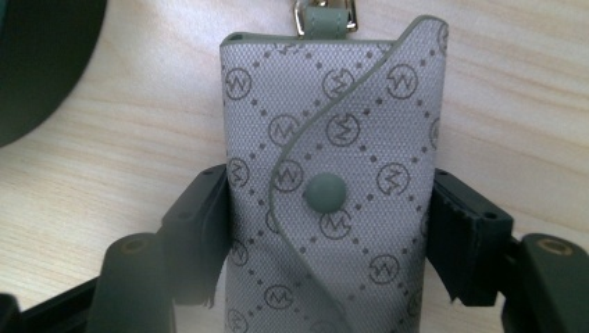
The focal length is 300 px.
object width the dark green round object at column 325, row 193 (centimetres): 1.0
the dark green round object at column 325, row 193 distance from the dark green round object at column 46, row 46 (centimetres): 9.2
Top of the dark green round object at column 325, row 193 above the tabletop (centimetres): 2.9
